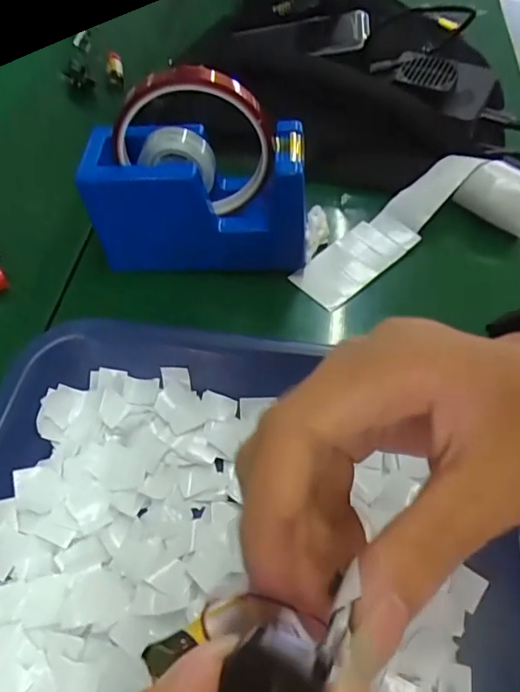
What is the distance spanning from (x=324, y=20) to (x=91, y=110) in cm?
22.6

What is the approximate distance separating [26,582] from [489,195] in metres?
0.355

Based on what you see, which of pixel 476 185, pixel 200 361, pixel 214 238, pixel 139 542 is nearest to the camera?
pixel 139 542

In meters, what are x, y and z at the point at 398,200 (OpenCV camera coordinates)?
(0.099, -0.104, 0.358)

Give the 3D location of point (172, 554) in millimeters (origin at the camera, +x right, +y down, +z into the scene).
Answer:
(-40, 95, 226)

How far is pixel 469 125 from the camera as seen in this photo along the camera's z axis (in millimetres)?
367

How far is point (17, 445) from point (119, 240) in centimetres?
13.8

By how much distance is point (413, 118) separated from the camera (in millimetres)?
363

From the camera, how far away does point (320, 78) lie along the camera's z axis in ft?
1.209

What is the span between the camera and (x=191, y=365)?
27.1 centimetres

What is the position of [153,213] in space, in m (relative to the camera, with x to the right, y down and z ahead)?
(-0.062, -0.078, 0.295)

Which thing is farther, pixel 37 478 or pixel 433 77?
pixel 433 77

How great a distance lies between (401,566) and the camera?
12.0cm

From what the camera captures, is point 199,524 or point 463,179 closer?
point 199,524

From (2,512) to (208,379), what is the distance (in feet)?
0.377

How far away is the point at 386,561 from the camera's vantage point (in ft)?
0.397

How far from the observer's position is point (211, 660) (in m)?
0.090

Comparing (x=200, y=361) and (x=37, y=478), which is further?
(x=200, y=361)

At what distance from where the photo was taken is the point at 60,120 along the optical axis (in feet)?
1.663

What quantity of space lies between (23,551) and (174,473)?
0.244 feet

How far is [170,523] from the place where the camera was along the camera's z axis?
0.237 m

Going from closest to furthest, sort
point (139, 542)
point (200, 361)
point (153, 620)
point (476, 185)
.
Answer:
point (153, 620) < point (139, 542) < point (200, 361) < point (476, 185)

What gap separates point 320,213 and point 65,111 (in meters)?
0.312
